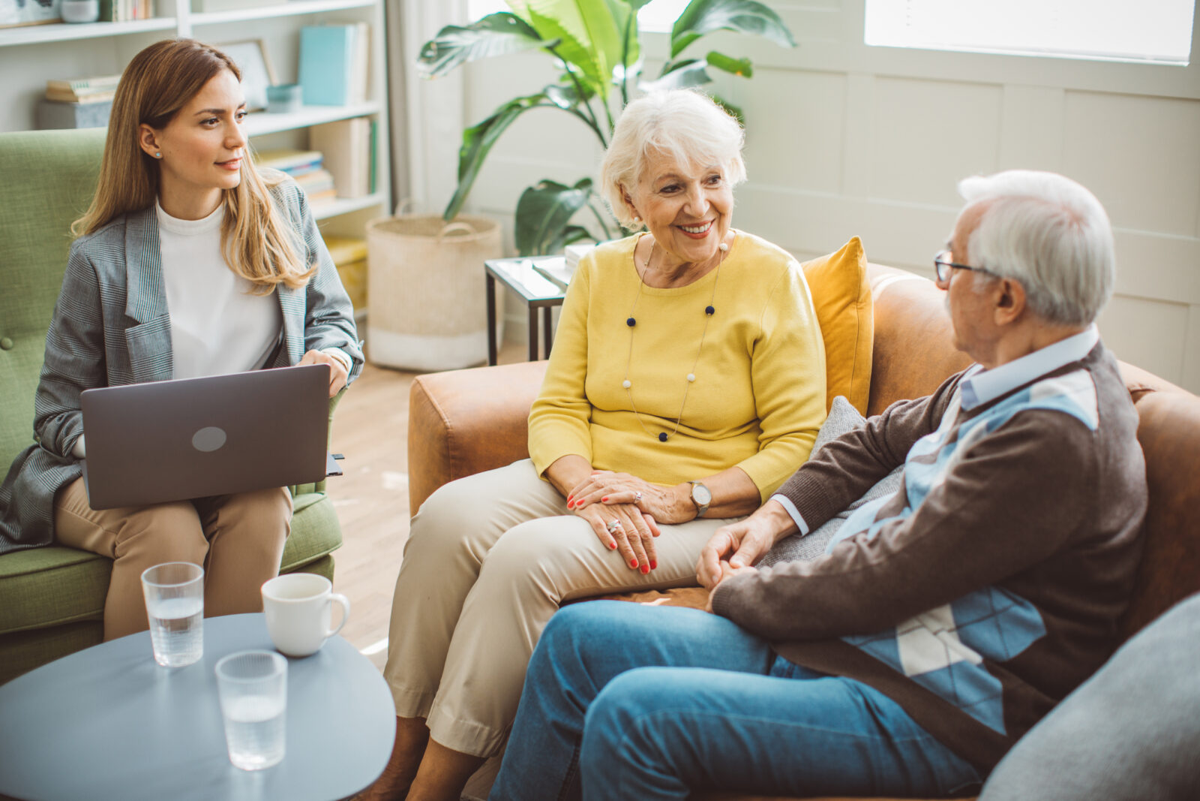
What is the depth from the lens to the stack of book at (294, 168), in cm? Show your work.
Edge pixels: (264, 151), (334, 198)
Actual size parallel to the image plane ≈ 30.2 cm
Size in the image = √((334 − 264)² + (198 − 151)²) = 84 px
Focal length ≈ 1050 px
Depth = focal length × actual size ÷ size in the image = 1050 × 30.2 ÷ 84 = 377.5 cm
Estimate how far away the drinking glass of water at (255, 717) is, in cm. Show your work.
Edge pixels: (250, 650), (250, 770)
Actual size parallel to the image plane ≈ 12.9 cm
Size in the image = 770 − 650 = 120 px
Depth = focal length × actual size ÷ size in the image = 1050 × 12.9 ÷ 120 = 112.9 cm
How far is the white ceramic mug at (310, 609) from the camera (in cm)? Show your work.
Edge pixels: (264, 611), (350, 611)
Actual size parallel to the image plane ≈ 10.9 cm
Size in the image = 350 − 264 = 86 px
Depth = focal length × actual size ÷ size in the image = 1050 × 10.9 ÷ 86 = 133.1 cm
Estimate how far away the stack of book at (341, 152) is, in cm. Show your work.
Edge pixels: (342, 120), (342, 198)
Actual size parallel to the image plane ≈ 28.8 cm
Size in the image = 198 − 120 = 78 px
Depth = focal length × actual size ÷ size in the image = 1050 × 28.8 ÷ 78 = 387.7 cm
